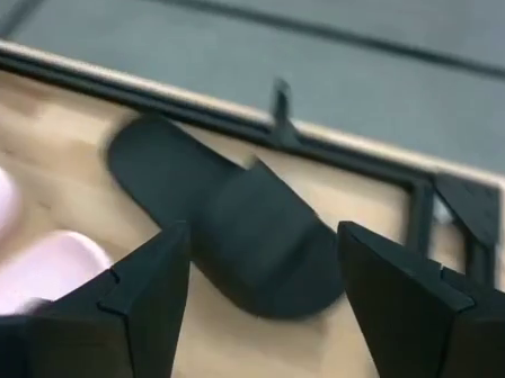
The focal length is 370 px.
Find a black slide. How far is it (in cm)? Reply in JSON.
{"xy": [264, 242], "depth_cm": 27.9}
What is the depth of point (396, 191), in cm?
35.0
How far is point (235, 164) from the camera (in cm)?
33.5
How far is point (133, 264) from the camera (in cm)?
7.7
